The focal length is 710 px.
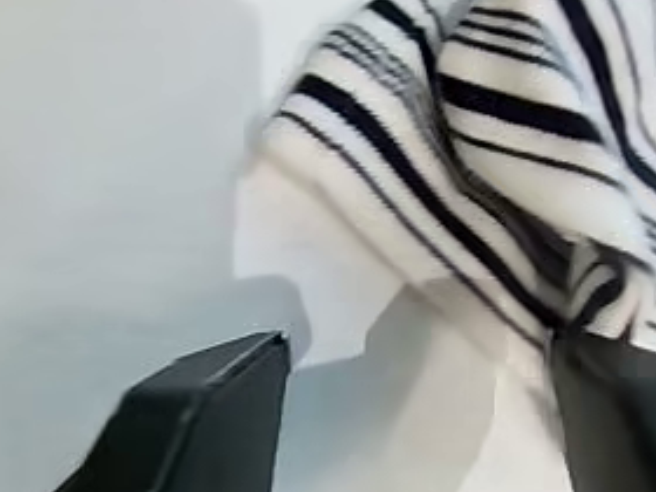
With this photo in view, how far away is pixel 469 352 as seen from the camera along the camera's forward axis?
0.381 ft

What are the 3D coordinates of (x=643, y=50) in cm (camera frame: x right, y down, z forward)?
(5.3, -3.3, 11.7)

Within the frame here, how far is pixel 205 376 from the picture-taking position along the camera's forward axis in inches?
3.13

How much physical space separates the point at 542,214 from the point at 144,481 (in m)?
0.07

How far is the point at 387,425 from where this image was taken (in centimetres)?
11.3

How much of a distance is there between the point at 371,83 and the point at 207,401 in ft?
0.20

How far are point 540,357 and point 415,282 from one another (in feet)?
0.08

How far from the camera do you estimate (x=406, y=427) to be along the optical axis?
4.49 inches

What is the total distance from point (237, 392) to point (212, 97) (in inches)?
1.92

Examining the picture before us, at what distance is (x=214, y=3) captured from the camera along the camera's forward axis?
114 millimetres

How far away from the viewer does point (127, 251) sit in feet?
0.34

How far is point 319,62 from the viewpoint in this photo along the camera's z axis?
0.11 metres

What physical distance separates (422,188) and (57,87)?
0.05m

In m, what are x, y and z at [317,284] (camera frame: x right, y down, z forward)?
(-0.002, 0.006, 0.111)

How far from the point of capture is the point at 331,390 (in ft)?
0.36

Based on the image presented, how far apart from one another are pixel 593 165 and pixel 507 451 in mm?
52

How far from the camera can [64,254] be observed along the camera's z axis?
10.2cm

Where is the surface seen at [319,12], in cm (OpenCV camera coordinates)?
(-0.1, -3.6, 11.7)
